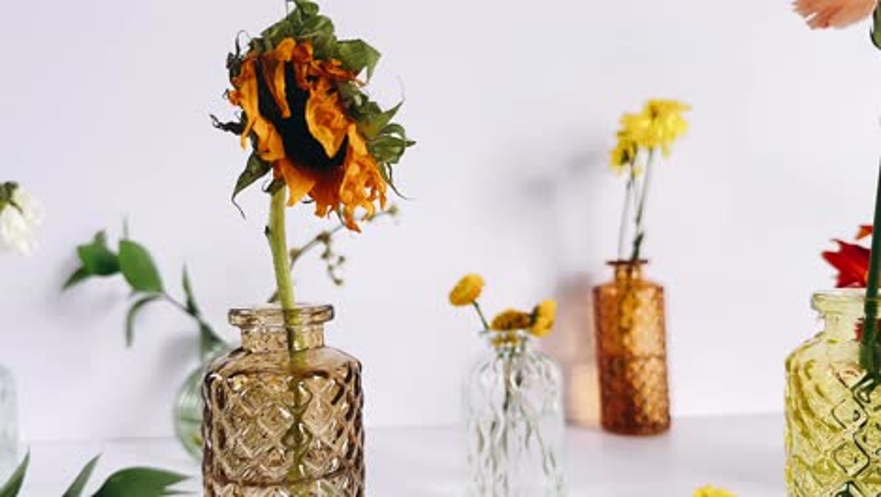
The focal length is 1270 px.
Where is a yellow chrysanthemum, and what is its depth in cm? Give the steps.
Position in the image: (657, 125)
Endpoints: (625, 132), (689, 108)
Span in pixels = sqrt((689 - 625)^2 + (132 - 108)^2) = 68 px
True span ≈ 4.6 cm
Depth = focal length * true span / span in pixels = 1270 * 4.6 / 68 = 85.9 cm
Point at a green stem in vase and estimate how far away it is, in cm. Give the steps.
Position in the image: (281, 260)
Endpoints: (275, 192), (290, 351)
Span in pixels = sqrt((290 - 275)^2 + (351 - 192)^2) = 160 px
True span ≈ 6.6 cm
Depth = focal length * true span / span in pixels = 1270 * 6.6 / 160 = 52.4 cm
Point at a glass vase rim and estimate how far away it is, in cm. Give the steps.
Position in the image: (279, 315)
Endpoints: (230, 315), (334, 313)
Span in pixels = sqrt((334 - 230)^2 + (315 - 313)^2) = 104 px
True span ≈ 4.5 cm
Depth = focal length * true span / span in pixels = 1270 * 4.5 / 104 = 55.0 cm
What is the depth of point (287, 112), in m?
0.50
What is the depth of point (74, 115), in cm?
84.7
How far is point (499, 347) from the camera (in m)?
0.76
